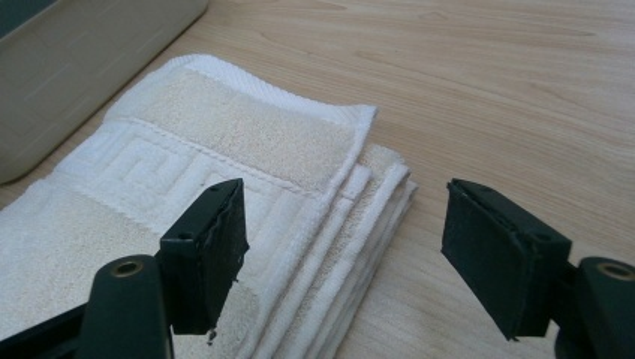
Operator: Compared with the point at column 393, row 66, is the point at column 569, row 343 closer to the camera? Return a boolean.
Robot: True
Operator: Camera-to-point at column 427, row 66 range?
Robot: ~21.8 cm
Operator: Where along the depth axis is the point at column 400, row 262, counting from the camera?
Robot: ~15.0 cm
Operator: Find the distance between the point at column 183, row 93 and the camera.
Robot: ~16.6 cm
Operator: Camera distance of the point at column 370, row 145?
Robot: ~14.5 cm
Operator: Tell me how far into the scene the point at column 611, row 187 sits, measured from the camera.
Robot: ~15.1 cm
